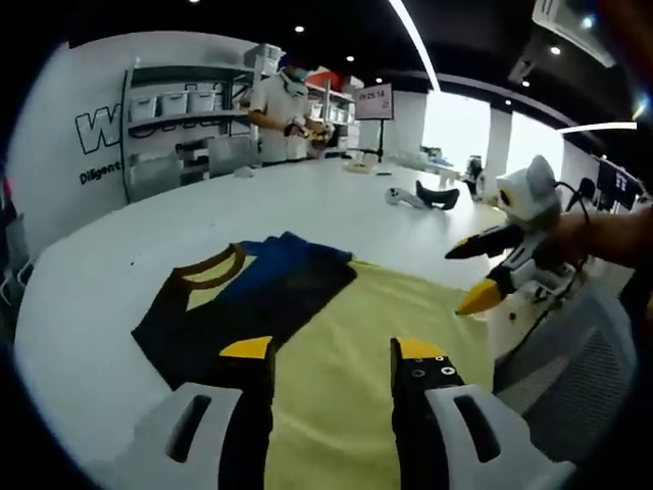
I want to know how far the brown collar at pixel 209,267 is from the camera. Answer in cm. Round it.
Depth: 31 cm.

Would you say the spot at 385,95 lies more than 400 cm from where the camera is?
nope

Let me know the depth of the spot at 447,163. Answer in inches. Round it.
About 125 in.

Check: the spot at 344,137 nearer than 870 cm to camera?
yep

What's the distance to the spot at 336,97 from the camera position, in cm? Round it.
Maybe 354 cm.

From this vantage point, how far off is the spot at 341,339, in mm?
Around 228 mm.

